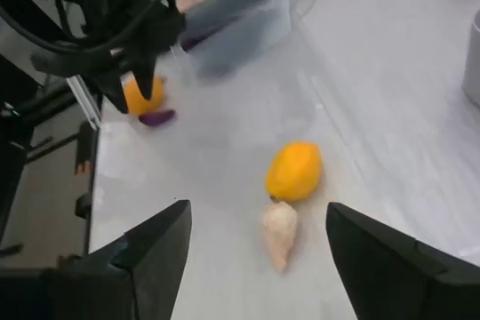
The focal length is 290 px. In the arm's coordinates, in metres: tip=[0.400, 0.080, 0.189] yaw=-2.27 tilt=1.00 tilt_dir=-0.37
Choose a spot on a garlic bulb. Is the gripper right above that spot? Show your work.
Garlic bulb: pixel (280, 233)
Going straight down, the gripper lands at: (341, 286)
Error right in the picture ≈ -0.041 m
Error up in the picture ≈ 0.043 m
Picture right, in the arm's axes = (cos(yaw), sin(yaw)) = (cos(-2.27), sin(-2.27)) = (-0.644, -0.765)
Picture up, in the arm's axes = (-sin(yaw), cos(yaw)) = (0.765, -0.644)
Move = error right × picture right + error up × picture up = -0.041 × (-0.644, -0.765) + 0.043 × (0.765, -0.644) = (0.059, 0.004) m
New position = tip + move = (0.400, 0.080) + (0.059, 0.004) = (0.459, 0.084) m
Distance to move = √(0.059² + 0.004²) = 0.059 m
Lined up (within 0.02 m)? 0.059 ≥ 0.02, so no
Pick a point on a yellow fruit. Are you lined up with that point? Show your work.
Yellow fruit: pixel (294, 171)
Going straight down, the gripper lands at: (341, 286)
Error right in the picture ≈ -0.019 m
Error up in the picture ≈ 0.099 m
Picture right, in the arm's axes = (cos(yaw), sin(yaw)) = (cos(-2.27), sin(-2.27)) = (-0.644, -0.765)
Picture up, in the arm's axes = (-sin(yaw), cos(yaw)) = (0.765, -0.644)
Move = error right × picture right + error up × picture up = -0.019 × (-0.644, -0.765) + 0.099 × (0.765, -0.644) = (0.088, -0.049) m
New position = tip + move = (0.400, 0.080) + (0.088, -0.049) = (0.488, 0.031) m
Distance to move = √(0.088² + (-0.049)²) = 0.101 m
Lined up (within 0.02 m)? 0.101 ≥ 0.02, so no
